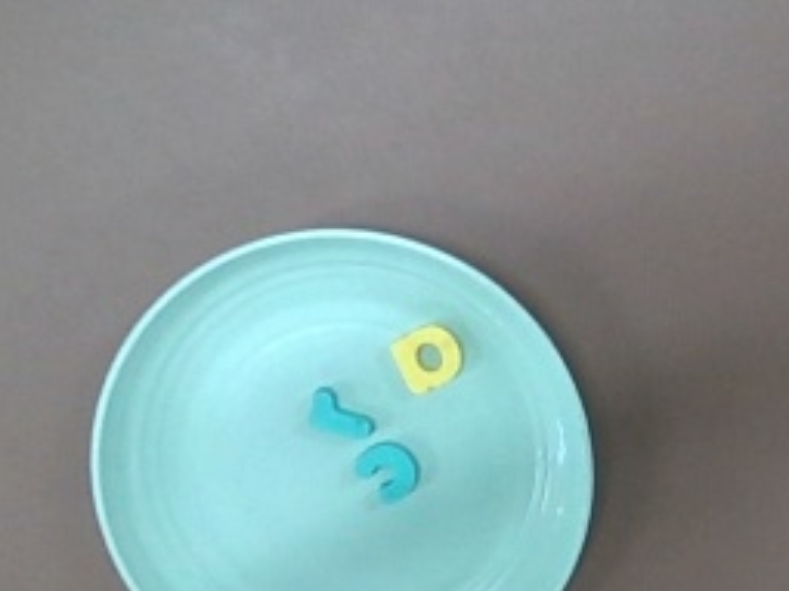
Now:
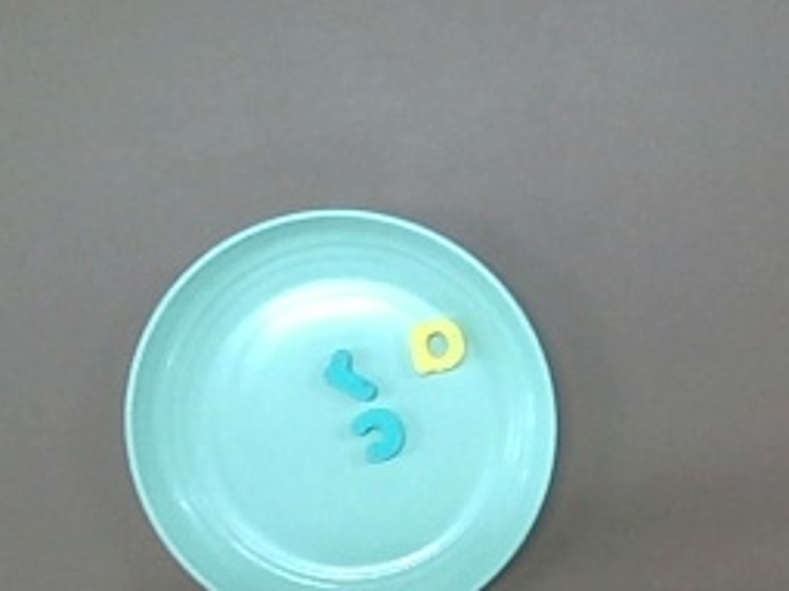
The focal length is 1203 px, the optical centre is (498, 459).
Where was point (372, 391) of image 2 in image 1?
[368, 425]
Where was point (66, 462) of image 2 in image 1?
[52, 577]
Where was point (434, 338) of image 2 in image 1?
[424, 351]
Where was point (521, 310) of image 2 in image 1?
[517, 301]
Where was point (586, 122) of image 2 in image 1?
[540, 52]
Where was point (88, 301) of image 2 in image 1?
[23, 398]
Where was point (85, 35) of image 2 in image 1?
out of view
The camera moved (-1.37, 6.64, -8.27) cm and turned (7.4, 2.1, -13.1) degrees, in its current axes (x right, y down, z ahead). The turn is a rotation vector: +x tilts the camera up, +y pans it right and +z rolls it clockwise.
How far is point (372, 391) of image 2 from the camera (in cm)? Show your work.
Same point in image 1: (368, 425)
Lens distortion: small
With the camera's turn undone = (368, 425) rotated by (-7.4, -2.1, 13.1) degrees = (316, 546)
Shift in y = 546 - 391 = 155 px
Pixels from centre = 546 - 459 = 87 px
Depth = (focal length * move down - pixels from centre * move ahead) / shift = (1203 * 6.64 - 87 * (-8.27)) / 155 = (7987.92 - (-719.49)) / 155 = 8707.41 / 155 = 56.2 cm
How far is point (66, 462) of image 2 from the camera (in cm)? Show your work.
Same point in image 1: (52, 577)
Lens distortion: small
With the camera's turn undone = (52, 577) rotated by (-7.4, -2.1, 13.1) degrees = (-40, 625)
Shift in y = 625 - 462 = 163 px
Pixels from centre = 625 - 459 = 166 px
Depth = (focal length * move down - pixels from centre * move ahead) / shift = (1203 * 6.64 - 166 * (-8.27)) / 163 = (7987.92 - (-1372.82)) / 163 = 9360.74 / 163 = 57.4 cm
